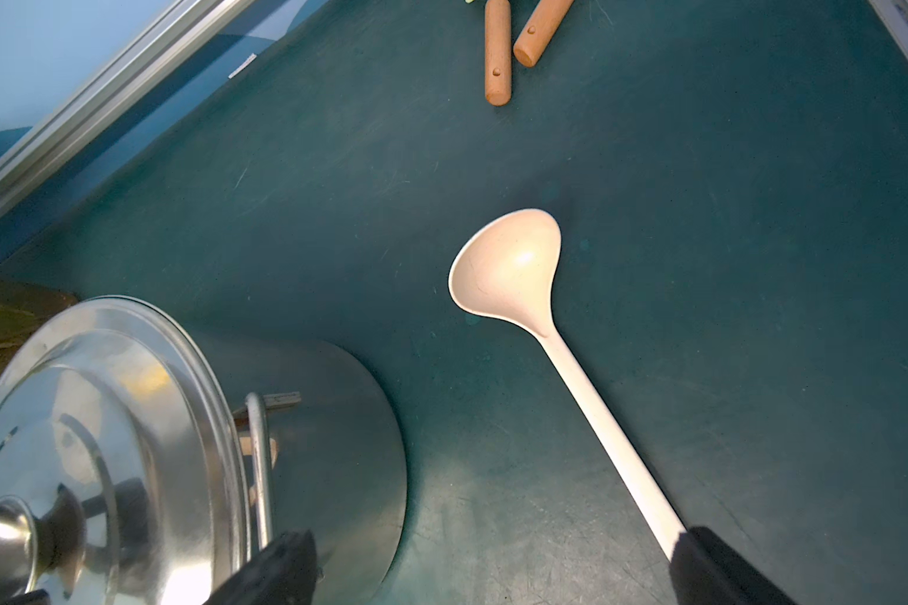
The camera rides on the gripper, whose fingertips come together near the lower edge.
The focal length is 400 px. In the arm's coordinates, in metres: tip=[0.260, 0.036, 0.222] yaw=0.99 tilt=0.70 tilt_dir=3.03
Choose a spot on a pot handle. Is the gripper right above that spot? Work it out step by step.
Pot handle: pixel (256, 410)
Where the gripper would land: (595, 456)
Gap right in the picture ≈ -0.158 m
Gap up in the picture ≈ 0.031 m
Picture right, in the arm's axes = (cos(yaw), sin(yaw)) = (cos(0.99), sin(0.99)) = (0.549, 0.836)
Picture up, in the arm's axes = (-sin(yaw), cos(yaw)) = (-0.836, 0.549)
Move = gap right × picture right + gap up × picture up = -0.158 × (0.549, 0.836) + 0.031 × (-0.836, 0.549) = (-0.113, -0.115) m
New position = tip + move = (0.260, 0.036) + (-0.113, -0.115) = (0.147, -0.079) m
Length of the move = √((-0.113)² + (-0.115)²) = 0.161 m
Lined up (within 0.02 m)? 0.161 ≥ 0.02, so no
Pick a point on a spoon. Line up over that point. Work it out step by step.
Spoon: pixel (503, 268)
Where the gripper would land: (595, 456)
Gap right in the picture ≈ -0.061 m
Gap up in the picture ≈ 0.131 m
Picture right, in the arm's axes = (cos(yaw), sin(yaw)) = (cos(0.99), sin(0.99)) = (0.549, 0.836)
Picture up, in the arm's axes = (-sin(yaw), cos(yaw)) = (-0.836, 0.549)
Move = gap right × picture right + gap up × picture up = -0.061 × (0.549, 0.836) + 0.131 × (-0.836, 0.549) = (-0.143, 0.021) m
New position = tip + move = (0.260, 0.036) + (-0.143, 0.021) = (0.117, 0.057) m
Length of the move = √((-0.143)² + 0.021²) = 0.145 m
Lined up already (within 0.02 m)? 0.145 ≥ 0.02, so no
